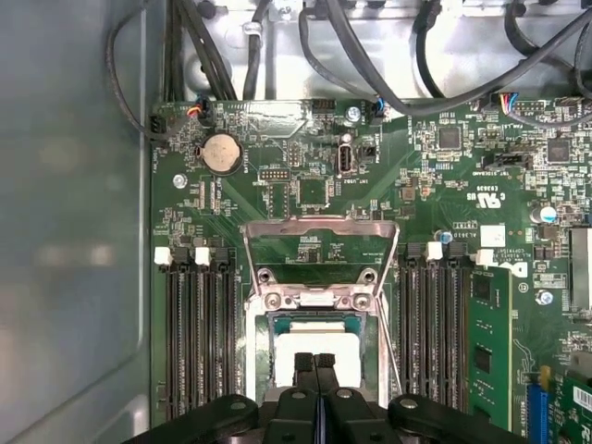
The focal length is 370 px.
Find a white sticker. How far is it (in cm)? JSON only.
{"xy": [492, 235], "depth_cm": 19.5}
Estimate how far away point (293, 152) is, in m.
0.20
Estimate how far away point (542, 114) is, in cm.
19.6
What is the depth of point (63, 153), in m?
0.13
